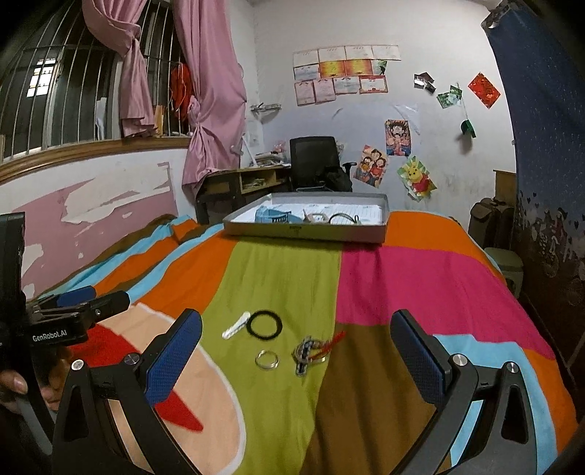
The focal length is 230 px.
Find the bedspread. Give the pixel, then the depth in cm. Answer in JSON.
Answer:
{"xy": [278, 285], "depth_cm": 36.8}

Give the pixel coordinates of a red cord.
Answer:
[332,342]

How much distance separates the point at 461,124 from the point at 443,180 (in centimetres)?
64.1

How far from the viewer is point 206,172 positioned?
123.9 centimetres

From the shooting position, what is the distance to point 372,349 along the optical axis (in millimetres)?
237

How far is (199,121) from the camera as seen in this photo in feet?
4.37

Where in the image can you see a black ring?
[264,325]

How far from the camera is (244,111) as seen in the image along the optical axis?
1.67 metres

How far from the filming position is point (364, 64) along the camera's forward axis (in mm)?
1598

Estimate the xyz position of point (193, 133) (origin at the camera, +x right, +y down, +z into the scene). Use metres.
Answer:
(-0.697, -0.784, 1.301)

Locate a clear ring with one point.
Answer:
(267, 359)

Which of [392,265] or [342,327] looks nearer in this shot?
[342,327]

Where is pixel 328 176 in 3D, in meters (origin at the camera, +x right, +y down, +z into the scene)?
(0.264, -0.543, 1.671)

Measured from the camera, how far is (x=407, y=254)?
0.34 meters

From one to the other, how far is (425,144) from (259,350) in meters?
2.23

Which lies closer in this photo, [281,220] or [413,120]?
[281,220]

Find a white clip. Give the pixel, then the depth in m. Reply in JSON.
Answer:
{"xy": [236, 325], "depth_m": 0.317}

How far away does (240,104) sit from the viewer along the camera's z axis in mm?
1609

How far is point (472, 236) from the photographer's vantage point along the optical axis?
1.08m

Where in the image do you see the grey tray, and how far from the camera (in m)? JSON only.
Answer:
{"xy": [307, 230], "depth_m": 0.400}

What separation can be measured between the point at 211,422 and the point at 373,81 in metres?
2.47

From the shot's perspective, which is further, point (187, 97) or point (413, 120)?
point (413, 120)

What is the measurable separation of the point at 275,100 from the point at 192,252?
7.230 ft
